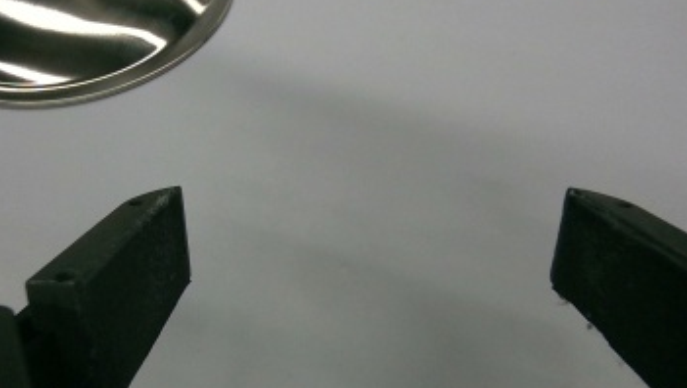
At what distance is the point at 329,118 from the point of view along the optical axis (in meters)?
0.164

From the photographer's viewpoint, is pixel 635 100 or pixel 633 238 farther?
pixel 635 100

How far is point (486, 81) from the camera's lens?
177 millimetres

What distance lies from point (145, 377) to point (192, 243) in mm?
40

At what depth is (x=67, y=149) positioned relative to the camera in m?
0.152

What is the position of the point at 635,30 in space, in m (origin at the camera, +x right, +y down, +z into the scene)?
(0.136, -0.077, 0.199)

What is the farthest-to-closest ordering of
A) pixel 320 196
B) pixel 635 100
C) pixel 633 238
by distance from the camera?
pixel 635 100 > pixel 320 196 > pixel 633 238

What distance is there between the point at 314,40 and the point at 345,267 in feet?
0.347

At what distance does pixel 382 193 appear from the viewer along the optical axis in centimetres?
14.8

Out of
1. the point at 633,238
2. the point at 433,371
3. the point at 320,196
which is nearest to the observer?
the point at 633,238

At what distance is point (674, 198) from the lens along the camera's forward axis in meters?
0.153

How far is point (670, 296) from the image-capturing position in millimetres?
64

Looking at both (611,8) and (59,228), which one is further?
(611,8)

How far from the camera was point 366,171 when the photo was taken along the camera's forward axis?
0.501 ft

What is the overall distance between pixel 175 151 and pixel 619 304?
139 millimetres

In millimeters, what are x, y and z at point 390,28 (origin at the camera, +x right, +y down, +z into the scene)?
(21, -76, 192)

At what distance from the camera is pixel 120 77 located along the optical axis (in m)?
0.168

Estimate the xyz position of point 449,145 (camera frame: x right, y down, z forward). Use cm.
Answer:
(3.9, -1.8, 16.0)

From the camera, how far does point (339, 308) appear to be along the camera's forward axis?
5.04 inches

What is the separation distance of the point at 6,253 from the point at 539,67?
8.31 inches

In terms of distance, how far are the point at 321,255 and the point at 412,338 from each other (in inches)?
1.43

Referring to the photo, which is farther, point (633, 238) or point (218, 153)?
point (218, 153)
